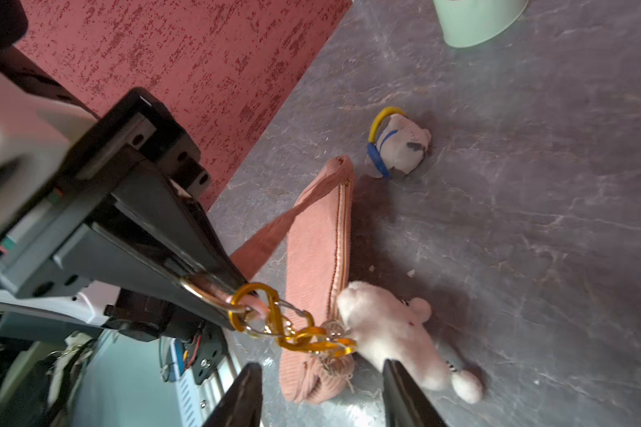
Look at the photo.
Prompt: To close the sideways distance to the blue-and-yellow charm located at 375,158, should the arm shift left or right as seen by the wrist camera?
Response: right

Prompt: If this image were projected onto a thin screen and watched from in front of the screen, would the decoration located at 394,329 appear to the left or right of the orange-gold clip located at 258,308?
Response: right

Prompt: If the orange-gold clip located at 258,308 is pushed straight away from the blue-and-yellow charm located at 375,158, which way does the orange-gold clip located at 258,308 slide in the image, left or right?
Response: left

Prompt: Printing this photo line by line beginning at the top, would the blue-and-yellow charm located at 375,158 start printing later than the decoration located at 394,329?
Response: no

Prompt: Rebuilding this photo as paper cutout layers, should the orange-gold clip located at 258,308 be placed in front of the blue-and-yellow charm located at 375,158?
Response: yes

